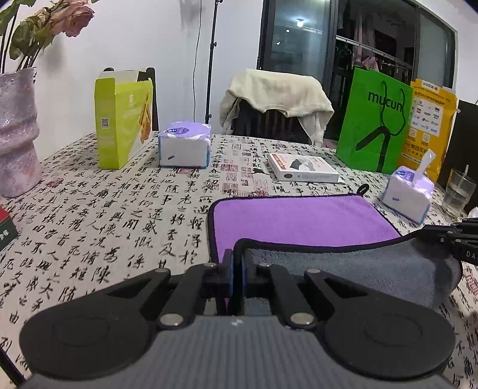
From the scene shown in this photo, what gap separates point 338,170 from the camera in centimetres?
51.4

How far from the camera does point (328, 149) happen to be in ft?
2.15

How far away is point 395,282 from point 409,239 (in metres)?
0.11

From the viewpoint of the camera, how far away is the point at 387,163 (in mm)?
533

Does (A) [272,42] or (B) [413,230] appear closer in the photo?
(B) [413,230]

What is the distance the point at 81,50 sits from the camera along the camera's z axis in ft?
1.53

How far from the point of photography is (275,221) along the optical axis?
0.30 meters

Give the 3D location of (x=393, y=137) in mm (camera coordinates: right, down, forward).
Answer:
(430, -171, 489)

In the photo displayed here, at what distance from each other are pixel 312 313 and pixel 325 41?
2.24 meters

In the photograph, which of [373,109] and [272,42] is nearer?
[373,109]

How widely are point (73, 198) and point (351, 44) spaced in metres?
3.29

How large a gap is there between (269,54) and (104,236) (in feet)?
6.51

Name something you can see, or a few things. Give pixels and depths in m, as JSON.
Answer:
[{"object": "purple towel", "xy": [302, 221], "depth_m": 0.301}, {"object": "calligraphy tablecloth", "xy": [120, 209], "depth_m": 0.291}]

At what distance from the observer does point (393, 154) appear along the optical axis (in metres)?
0.52

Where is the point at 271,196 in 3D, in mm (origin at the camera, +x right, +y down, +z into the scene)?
(53, -4, 353)

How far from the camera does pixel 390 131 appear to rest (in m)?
0.48

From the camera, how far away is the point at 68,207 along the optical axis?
27.8cm

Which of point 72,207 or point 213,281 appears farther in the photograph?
point 72,207
